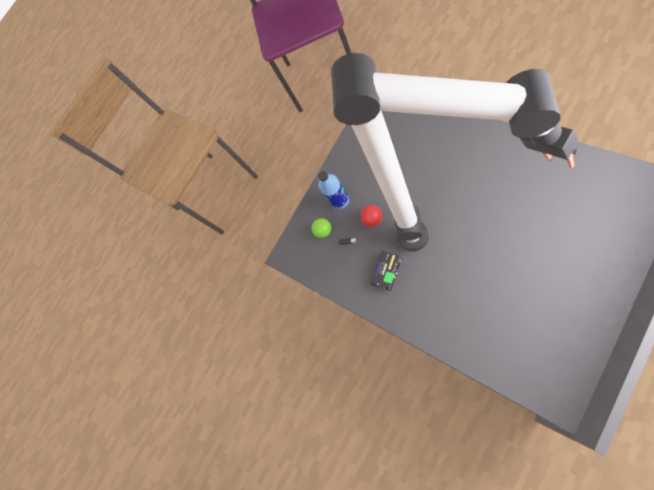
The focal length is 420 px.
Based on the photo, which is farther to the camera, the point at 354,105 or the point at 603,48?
the point at 603,48

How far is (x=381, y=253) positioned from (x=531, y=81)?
0.724 m

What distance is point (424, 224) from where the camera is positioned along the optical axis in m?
1.336

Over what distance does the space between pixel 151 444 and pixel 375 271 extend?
1625 millimetres

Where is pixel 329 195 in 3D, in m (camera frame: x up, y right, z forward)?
(0.160, 0.007, 1.346)

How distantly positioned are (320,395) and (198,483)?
73.1 centimetres

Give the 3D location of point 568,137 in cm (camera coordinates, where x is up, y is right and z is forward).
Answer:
(19.9, 44.9, 77.2)

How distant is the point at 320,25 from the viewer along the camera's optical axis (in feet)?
6.688

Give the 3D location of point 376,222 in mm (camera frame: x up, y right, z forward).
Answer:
(72, 162, 1347)

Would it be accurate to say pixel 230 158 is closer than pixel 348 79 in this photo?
No

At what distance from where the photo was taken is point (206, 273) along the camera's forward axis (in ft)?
7.690

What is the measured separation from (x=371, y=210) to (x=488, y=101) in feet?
2.275

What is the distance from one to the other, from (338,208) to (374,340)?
2.552 ft

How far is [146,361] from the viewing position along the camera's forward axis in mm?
2286

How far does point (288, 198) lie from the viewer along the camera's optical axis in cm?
233.1

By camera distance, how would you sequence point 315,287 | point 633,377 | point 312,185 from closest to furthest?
point 633,377 < point 315,287 < point 312,185

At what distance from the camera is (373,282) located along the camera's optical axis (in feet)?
4.245

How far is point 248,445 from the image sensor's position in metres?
1.969

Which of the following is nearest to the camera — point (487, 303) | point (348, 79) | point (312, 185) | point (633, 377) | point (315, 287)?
point (348, 79)

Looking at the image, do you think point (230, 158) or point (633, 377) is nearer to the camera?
point (633, 377)

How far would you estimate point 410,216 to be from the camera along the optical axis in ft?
3.668

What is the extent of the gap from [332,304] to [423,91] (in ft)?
4.945

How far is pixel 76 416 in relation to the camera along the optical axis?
7.593ft
